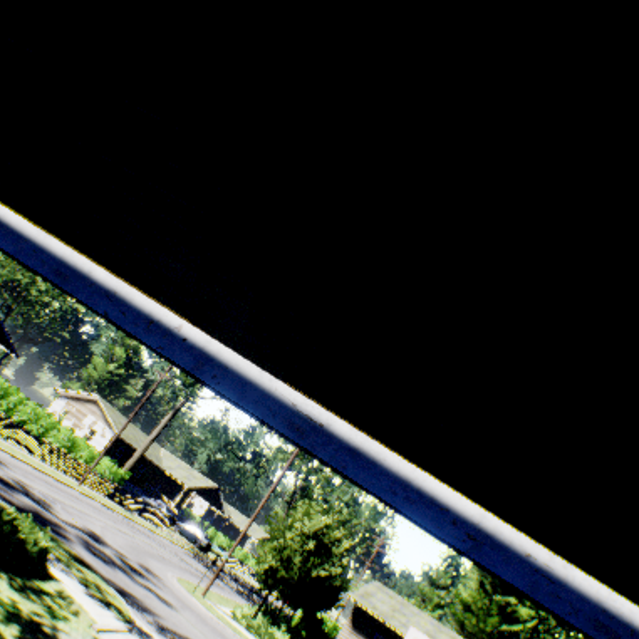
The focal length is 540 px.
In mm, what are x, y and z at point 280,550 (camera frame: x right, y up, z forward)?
(-2022, -11582, 25816)

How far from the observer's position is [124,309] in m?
3.78

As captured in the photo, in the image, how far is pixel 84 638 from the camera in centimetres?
1008

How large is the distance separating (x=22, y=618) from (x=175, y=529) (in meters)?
48.5

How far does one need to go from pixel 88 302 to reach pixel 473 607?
1955 inches

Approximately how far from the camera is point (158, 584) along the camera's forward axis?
2060 centimetres

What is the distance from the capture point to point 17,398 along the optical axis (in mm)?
44112

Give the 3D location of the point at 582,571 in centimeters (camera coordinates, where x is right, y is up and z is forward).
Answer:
(152, -150, 330)

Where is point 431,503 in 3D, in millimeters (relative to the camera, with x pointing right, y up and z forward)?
(679, -1172, 3400)

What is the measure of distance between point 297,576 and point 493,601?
25512mm

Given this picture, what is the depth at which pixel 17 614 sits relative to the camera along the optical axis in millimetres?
8887

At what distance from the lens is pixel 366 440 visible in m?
3.53

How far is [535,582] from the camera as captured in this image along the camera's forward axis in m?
3.26

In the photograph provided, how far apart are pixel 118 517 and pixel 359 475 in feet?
109

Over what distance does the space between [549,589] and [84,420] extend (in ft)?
196

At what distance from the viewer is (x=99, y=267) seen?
154 inches

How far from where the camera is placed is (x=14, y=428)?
2885 centimetres
